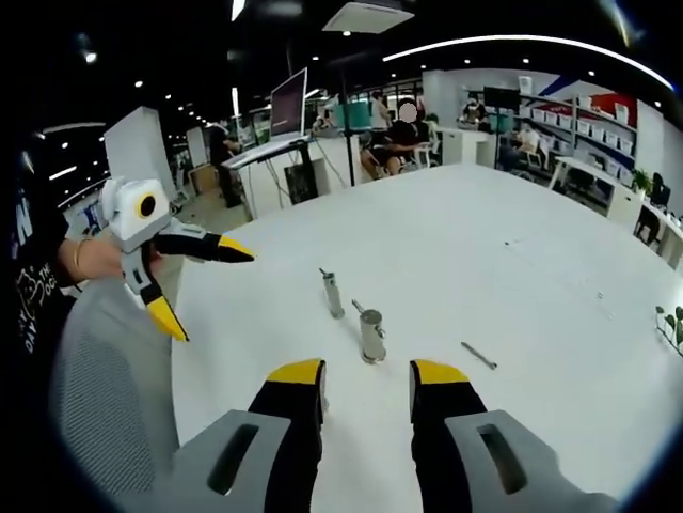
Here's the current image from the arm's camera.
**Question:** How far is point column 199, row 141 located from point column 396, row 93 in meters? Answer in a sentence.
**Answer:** distance from point column 199, row 141 to point column 396, row 93 is roughly 4.64 metres

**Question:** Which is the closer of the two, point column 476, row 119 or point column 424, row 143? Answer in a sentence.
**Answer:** Between point column 476, row 119 and point column 424, row 143, the one closer to the camera is point column 424, row 143.

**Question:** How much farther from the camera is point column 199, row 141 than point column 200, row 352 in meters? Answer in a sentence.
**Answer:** Along the optical axis, point column 199, row 141 is offset behind point column 200, row 352 by 3.26 metres.

